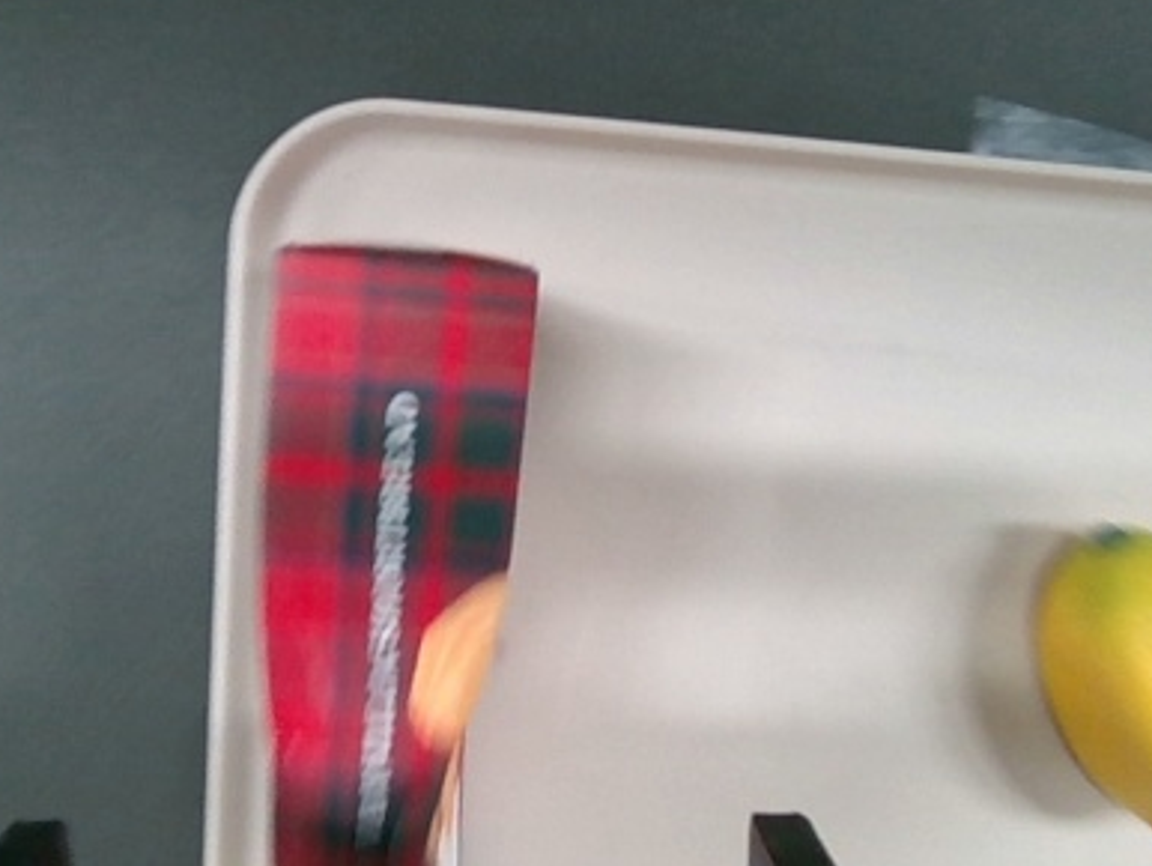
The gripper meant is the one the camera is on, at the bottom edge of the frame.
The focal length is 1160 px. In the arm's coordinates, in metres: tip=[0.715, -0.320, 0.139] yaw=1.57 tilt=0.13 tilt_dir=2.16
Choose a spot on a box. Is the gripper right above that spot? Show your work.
Box: pixel (395, 652)
Where the gripper would land: (397, 766)
Gap right in the image ≈ 0.000 m
Gap up in the image ≈ 0.019 m
Image right, in the arm's axes = (cos(yaw), sin(yaw)) = (cos(1.57), sin(1.57)) = (0.001, 1.000)
Image up, in the arm's axes = (-sin(yaw), cos(yaw)) = (-1.000, 0.001)
Move = gap right × image right + gap up × image up = 0.000 × (0.001, 1.000) + 0.019 × (-1.000, 0.001) = (-0.019, 0.000) m
Target = tip + move = (0.715, -0.320) + (-0.019, 0.000) = (0.696, -0.320) m
Length of the move = √((-0.019)² + 0.000²) = 0.019 m
Lined up (within 0.02 m)? 0.019 < 0.02, so yes
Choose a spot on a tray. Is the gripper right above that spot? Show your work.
Tray: pixel (780, 443)
Where the gripper would land: (397, 766)
Gap right in the image ≈ 0.103 m
Gap up in the image ≈ 0.041 m
Image right, in the arm's axes = (cos(yaw), sin(yaw)) = (cos(1.57), sin(1.57)) = (0.001, 1.000)
Image up, in the arm's axes = (-sin(yaw), cos(yaw)) = (-1.000, 0.001)
Move = gap right × image right + gap up × image up = 0.103 × (0.001, 1.000) + 0.041 × (-1.000, 0.001) = (-0.041, 0.103) m
Target = tip + move = (0.715, -0.320) + (-0.041, 0.103) = (0.674, -0.217) m
Length of the move = √((-0.041)² + 0.103²) = 0.111 m
Lined up (within 0.02 m)? 0.111 ≥ 0.02, so no
